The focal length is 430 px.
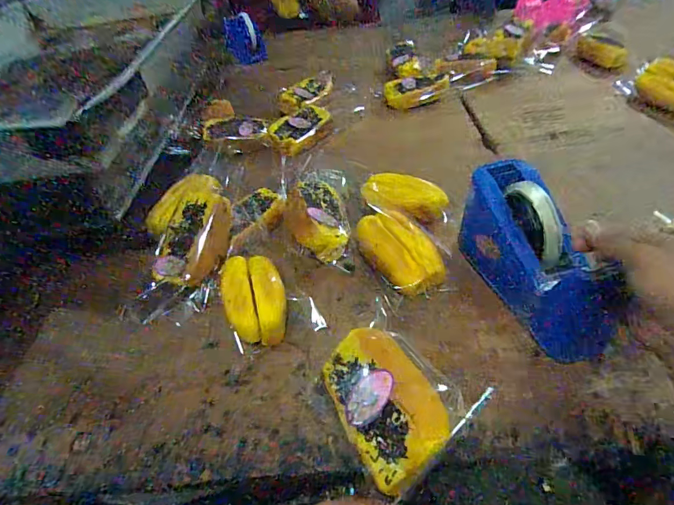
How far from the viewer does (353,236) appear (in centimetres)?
52.3

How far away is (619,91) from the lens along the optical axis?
782 millimetres

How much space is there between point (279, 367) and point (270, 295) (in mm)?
77

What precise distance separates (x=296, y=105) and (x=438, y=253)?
0.47 m

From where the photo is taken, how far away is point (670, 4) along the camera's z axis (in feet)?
4.07

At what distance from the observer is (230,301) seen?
0.45m

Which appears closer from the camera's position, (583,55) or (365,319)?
(365,319)

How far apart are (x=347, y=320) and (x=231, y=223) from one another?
7.64 inches

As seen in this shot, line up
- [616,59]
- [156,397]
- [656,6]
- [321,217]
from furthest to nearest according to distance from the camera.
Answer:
[656,6], [616,59], [321,217], [156,397]

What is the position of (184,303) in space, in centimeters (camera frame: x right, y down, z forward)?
(-16.9, 5.6, 47.4)

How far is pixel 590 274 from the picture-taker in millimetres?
388

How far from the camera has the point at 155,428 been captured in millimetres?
342

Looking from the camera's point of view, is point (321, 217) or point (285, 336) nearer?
point (285, 336)

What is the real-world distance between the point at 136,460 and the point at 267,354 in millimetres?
151

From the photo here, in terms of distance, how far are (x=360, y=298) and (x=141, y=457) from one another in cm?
26.5

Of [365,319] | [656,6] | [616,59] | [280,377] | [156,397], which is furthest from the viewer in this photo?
[656,6]

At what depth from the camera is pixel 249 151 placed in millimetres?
738

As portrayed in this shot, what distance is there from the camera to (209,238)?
517 millimetres

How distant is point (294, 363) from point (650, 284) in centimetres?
32.8

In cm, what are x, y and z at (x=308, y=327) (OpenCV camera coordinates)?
(-3.1, 8.2, 46.1)

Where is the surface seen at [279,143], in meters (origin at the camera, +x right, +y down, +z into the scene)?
(-0.096, -0.182, 0.711)

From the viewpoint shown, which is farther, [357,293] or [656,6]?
[656,6]

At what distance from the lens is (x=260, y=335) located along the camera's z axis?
1.436 feet
